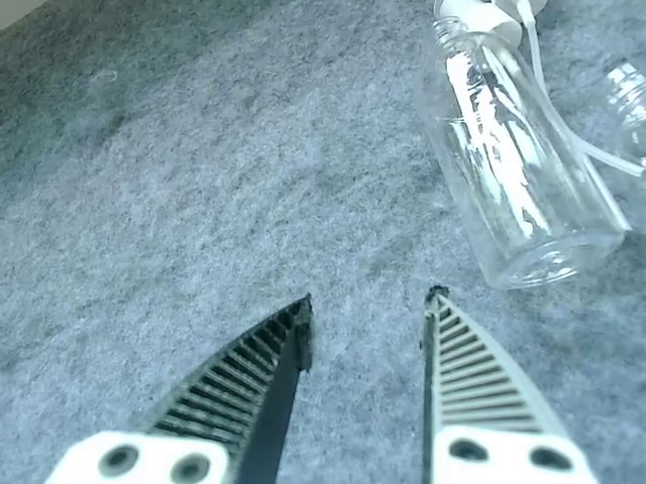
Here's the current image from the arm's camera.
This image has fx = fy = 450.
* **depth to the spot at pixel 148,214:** 23.3 centimetres
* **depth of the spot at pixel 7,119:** 31.4 centimetres
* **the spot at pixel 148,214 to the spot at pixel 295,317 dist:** 13.9 centimetres
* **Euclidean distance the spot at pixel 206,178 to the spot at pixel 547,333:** 16.6 centimetres
